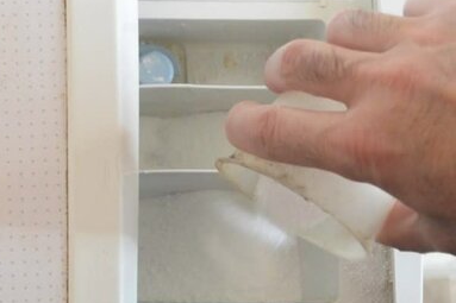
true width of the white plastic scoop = 75 mm
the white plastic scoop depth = 495 mm
